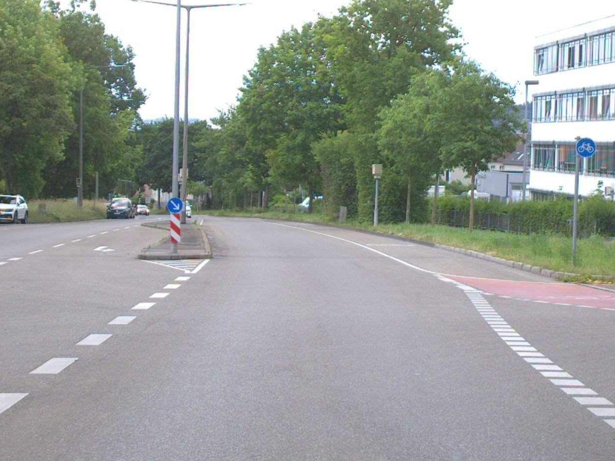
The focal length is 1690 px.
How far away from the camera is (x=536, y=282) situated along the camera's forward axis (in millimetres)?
32433

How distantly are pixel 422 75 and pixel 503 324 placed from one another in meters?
59.2

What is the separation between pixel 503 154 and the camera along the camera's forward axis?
5930 centimetres

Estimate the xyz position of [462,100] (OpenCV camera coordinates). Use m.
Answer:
(5.46, -4.55, 59.77)

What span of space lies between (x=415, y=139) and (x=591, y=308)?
43056mm

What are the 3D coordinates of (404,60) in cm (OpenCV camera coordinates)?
(456, -793, 7955)

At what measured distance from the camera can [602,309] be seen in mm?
25038

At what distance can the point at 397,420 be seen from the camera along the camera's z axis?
38.2 feet

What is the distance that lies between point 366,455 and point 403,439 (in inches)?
29.4

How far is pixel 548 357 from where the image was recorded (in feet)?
54.7

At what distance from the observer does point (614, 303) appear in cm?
2628

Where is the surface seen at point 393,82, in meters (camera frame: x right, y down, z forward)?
(4.07, -6.96, 79.91)

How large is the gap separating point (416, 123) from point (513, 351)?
163ft

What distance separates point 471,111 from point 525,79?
86.2 inches

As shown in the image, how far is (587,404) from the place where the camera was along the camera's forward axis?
12.7 metres

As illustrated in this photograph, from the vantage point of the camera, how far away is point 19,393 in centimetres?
1308

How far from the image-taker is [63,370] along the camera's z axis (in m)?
14.8
